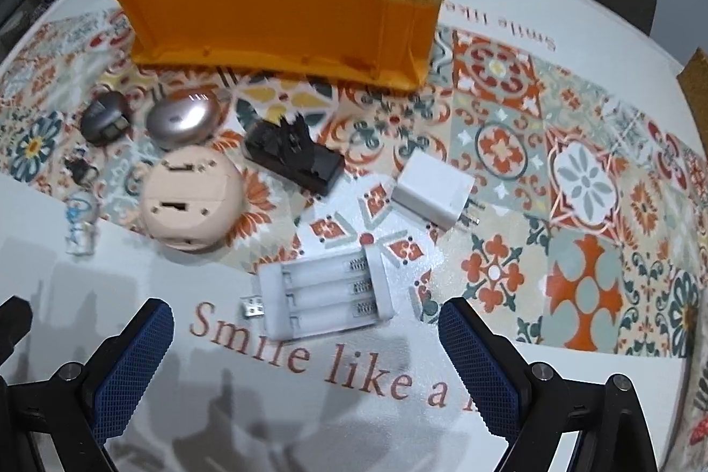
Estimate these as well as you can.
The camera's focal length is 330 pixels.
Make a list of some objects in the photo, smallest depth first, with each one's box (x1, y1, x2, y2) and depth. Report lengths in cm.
beige round device: [141, 146, 244, 251]; 19.5 cm
white power adapter: [241, 245, 395, 341]; 19.6 cm
white power adapter: [391, 151, 475, 229]; 19.8 cm
small keychain: [64, 154, 99, 256]; 21.6 cm
silver computer mouse: [145, 89, 222, 150]; 23.0 cm
black computer mouse: [80, 91, 131, 146]; 24.4 cm

